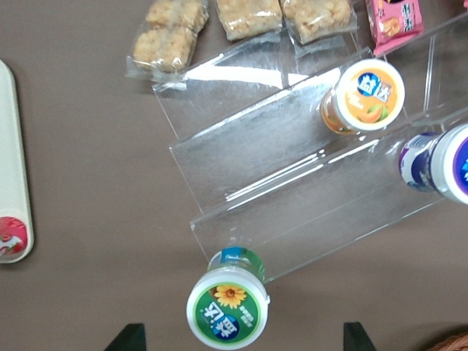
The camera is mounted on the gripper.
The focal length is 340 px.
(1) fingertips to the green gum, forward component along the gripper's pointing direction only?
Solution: The green gum lies ahead of the gripper tips, along the gripper axis, by 6.6 centimeters.
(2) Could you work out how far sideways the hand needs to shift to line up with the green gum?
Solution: In the left-right direction, the green gum is displaced from the claw by 1.8 centimeters to the left.
